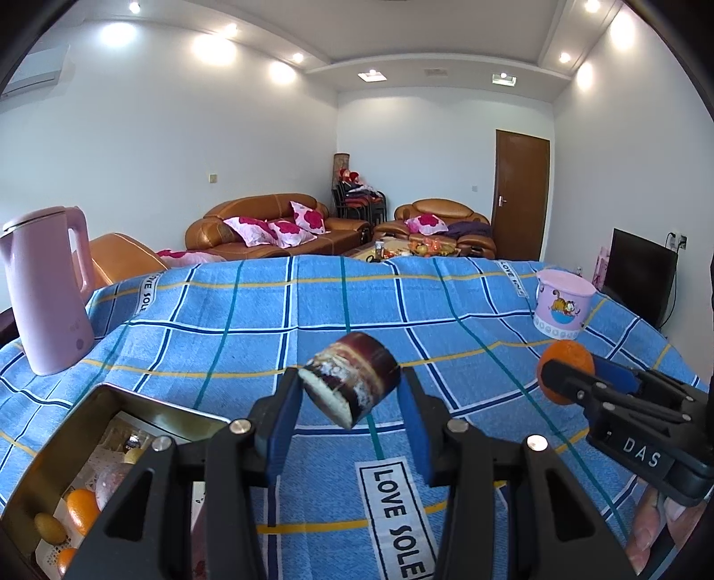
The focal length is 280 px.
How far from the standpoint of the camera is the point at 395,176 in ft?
12.85

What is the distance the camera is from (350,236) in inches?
119.93

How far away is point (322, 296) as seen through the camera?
0.37 meters

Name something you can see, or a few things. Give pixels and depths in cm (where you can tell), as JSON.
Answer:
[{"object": "open metal tin", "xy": [103, 451]}, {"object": "pink kettle", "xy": [45, 290]}, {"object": "blue checked tablecloth", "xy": [268, 335], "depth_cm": 32.0}]

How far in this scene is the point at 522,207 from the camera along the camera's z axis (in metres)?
3.32

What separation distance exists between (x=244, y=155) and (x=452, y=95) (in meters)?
3.25

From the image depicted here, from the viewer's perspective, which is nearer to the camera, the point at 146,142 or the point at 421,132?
the point at 146,142

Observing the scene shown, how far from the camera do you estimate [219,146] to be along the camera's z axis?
220.6cm

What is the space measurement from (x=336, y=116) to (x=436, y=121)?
169.1 cm

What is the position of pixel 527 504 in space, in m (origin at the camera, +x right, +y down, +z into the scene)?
(0.046, 0.051, 0.044)

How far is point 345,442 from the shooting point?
186 millimetres

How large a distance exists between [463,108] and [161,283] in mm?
4554

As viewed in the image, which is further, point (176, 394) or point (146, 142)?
point (146, 142)

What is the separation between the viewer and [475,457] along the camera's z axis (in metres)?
0.06

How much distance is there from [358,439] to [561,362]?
154 mm

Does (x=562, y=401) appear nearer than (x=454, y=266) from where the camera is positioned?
Yes

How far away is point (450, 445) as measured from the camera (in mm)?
71

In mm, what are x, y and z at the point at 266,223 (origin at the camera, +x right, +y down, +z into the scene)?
(-775, -766, 2399)
